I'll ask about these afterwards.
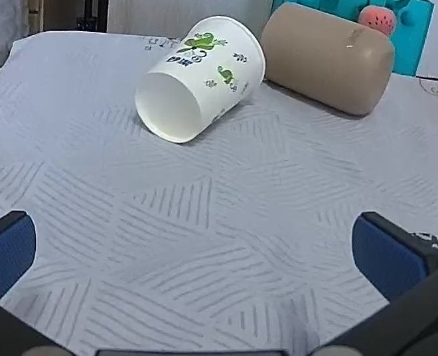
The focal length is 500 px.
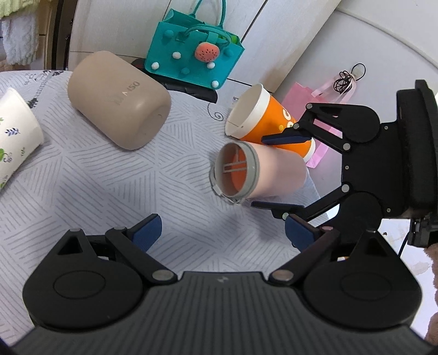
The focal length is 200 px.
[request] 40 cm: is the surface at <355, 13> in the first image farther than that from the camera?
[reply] Yes
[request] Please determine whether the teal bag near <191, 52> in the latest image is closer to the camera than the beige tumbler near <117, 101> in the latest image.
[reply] No
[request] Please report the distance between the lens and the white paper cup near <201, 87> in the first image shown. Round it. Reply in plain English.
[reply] The range from the camera to the white paper cup near <201, 87> in the first image shown is 30 cm.
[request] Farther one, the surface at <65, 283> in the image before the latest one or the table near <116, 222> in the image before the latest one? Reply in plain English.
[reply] Of the surface at <65, 283> in the image before the latest one and the table near <116, 222> in the image before the latest one, the one farther from the camera is the table near <116, 222> in the image before the latest one.
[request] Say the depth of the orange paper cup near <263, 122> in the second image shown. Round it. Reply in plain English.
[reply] Along the camera's viewing axis, the orange paper cup near <263, 122> in the second image shown is 26 cm out.
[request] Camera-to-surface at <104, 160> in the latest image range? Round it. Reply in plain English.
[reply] The surface at <104, 160> in the latest image is at a depth of 18 cm.
